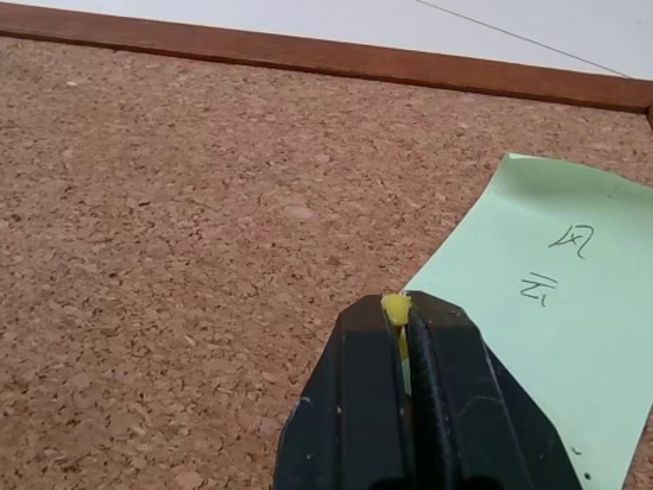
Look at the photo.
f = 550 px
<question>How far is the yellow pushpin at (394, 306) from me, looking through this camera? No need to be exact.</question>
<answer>0.09m, roughly.</answer>
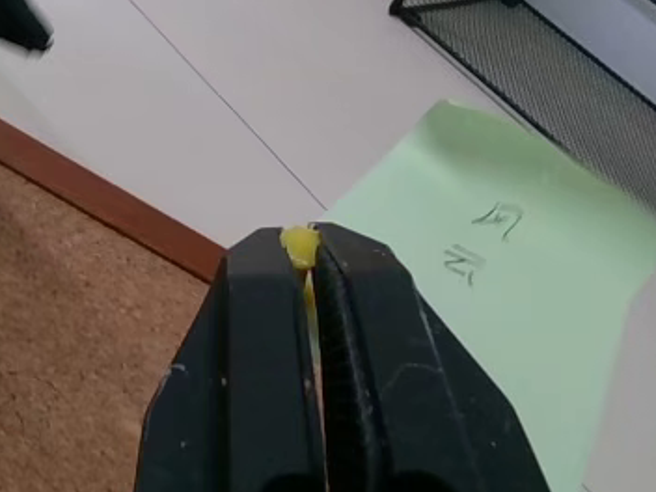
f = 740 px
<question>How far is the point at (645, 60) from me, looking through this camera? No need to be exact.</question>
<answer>0.57m, roughly.</answer>
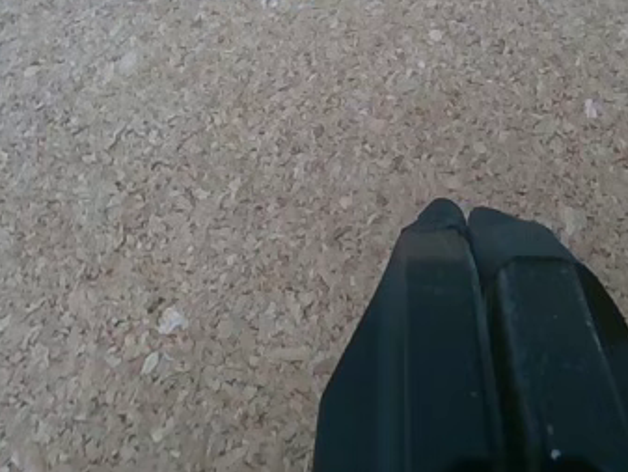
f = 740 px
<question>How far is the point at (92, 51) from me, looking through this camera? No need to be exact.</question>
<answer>0.16m, roughly.</answer>
